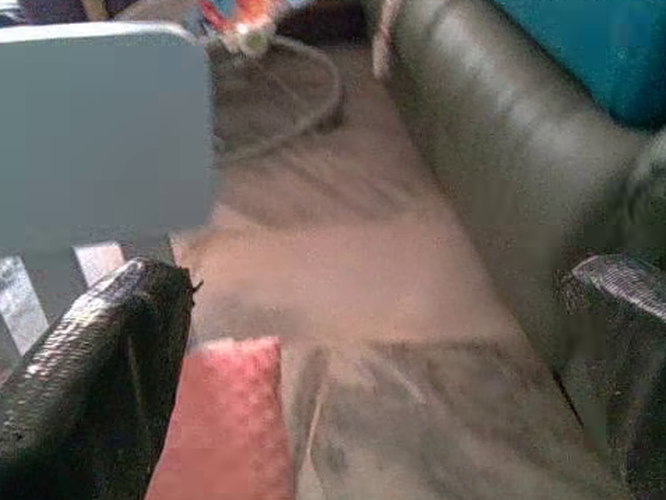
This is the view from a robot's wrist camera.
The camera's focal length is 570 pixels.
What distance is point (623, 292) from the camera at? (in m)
~0.084 m.

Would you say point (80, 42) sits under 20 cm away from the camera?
Nope.

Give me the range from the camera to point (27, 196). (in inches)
~19.6 in.

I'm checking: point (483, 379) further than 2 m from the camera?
Nope.

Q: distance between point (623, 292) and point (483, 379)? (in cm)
~90.1 cm.

